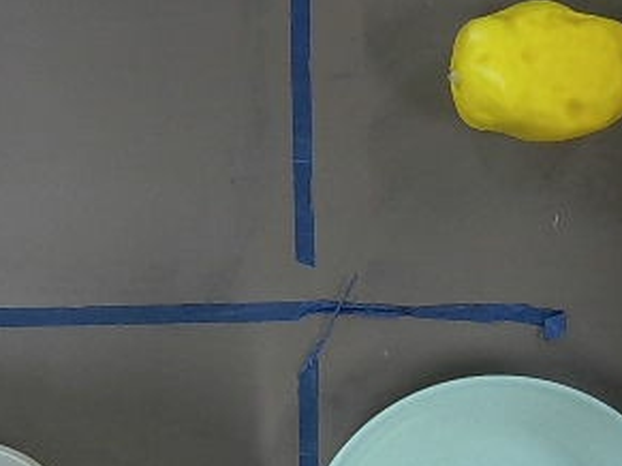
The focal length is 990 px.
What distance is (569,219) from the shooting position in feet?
1.688

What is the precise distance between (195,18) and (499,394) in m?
0.244

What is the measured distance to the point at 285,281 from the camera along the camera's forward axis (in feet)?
1.670

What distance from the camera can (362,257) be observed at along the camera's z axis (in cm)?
51.0

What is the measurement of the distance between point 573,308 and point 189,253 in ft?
0.654

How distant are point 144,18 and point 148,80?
3.2 cm

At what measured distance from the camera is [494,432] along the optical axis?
50.7cm

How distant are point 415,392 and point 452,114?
0.144 m

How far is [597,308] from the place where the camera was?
51.7 centimetres

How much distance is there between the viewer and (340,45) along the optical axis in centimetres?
50.4

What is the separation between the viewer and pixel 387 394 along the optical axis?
0.515m

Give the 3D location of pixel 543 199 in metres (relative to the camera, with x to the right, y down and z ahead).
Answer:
(0.118, -0.017, 0.513)

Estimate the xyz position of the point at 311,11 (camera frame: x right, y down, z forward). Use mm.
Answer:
(0, -113, 503)

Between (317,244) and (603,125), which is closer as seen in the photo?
(603,125)

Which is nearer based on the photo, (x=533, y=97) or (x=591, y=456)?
(x=533, y=97)

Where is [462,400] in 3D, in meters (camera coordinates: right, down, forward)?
(0.076, 0.084, 0.502)

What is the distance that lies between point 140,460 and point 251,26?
0.231 m

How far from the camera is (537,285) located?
51.5 cm

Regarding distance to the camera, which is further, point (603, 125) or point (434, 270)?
point (434, 270)

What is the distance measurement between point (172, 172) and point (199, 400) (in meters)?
0.119

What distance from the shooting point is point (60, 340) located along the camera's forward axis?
504 millimetres
